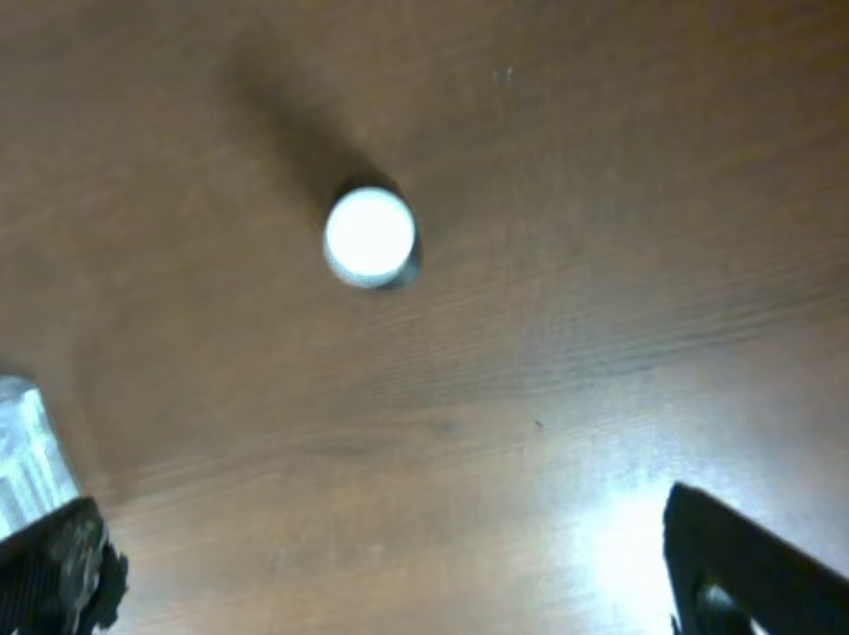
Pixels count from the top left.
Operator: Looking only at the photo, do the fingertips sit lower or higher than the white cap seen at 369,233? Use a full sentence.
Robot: The fingertips are lower in the photo.
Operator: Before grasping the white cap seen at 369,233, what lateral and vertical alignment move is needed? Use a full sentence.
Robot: Aiming the tool tip at the white cap seen at 369,233 without moving forward requires 0.1 inches right and 0.6 inches up.
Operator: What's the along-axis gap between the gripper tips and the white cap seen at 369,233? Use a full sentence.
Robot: The gripper's remaining advance to be level with the white cap seen at 369,233 is 4.6 inches.
